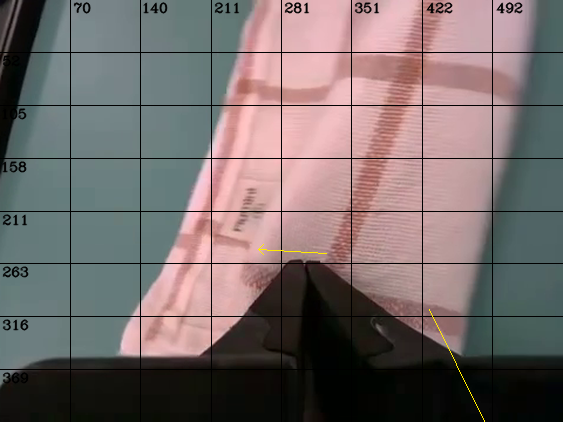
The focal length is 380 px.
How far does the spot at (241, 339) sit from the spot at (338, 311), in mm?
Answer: 21 mm
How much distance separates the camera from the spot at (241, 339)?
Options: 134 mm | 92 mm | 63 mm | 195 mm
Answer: 63 mm
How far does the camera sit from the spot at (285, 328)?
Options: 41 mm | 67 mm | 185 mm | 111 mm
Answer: 67 mm
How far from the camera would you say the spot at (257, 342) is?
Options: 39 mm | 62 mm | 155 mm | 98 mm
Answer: 62 mm
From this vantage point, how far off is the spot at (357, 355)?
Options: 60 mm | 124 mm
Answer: 60 mm
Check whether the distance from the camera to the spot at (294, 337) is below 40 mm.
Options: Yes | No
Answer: No
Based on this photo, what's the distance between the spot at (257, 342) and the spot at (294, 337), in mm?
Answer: 7 mm
